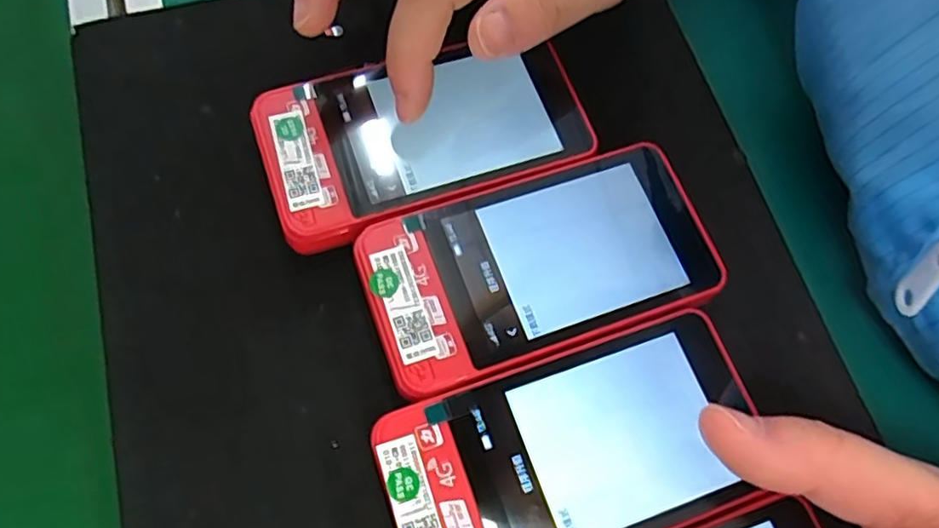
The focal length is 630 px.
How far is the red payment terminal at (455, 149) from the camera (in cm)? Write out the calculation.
Edges: (267, 180), (573, 88)
Actual size ≈ 12.1 cm
Size in pixels = sqrt((573 - 267)^2 + (180 - 88)^2) = 320 px
Distance from the camera = focal length * actual size / size in pixels = 630 * 12.1 / 320 = 23.8 cm
